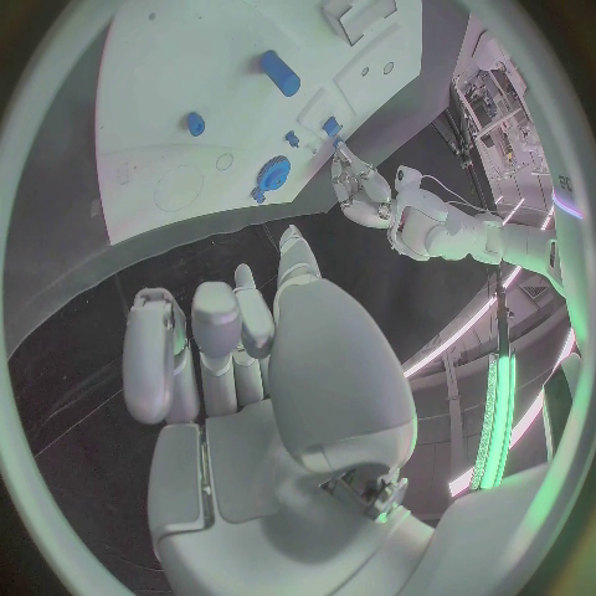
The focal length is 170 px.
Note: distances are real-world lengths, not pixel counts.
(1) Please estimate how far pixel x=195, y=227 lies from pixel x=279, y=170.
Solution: approximately 16.3 centimetres
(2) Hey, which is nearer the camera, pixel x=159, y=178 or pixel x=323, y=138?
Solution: pixel x=159, y=178
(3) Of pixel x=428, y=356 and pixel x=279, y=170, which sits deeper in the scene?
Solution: pixel x=428, y=356
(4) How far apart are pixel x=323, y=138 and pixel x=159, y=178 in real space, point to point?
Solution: approximately 25.5 centimetres
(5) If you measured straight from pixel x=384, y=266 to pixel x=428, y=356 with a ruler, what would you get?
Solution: approximately 164.0 centimetres
